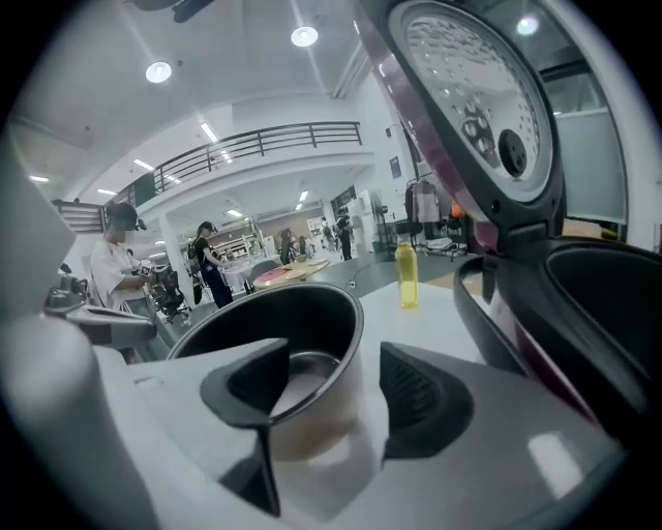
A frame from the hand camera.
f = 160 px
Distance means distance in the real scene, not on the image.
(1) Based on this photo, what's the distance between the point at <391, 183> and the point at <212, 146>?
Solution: approx 4.37 m
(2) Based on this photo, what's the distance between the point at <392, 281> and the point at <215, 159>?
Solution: approx 4.51 m
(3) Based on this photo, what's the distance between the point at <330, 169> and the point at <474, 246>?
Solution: approx 3.61 m
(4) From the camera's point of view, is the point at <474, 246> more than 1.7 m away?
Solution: Yes.
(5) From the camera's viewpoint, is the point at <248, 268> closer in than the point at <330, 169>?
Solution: Yes.
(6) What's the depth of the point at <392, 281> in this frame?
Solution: The point at <392, 281> sits about 2.23 m away.
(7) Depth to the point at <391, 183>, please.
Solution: It's 3.37 m away.
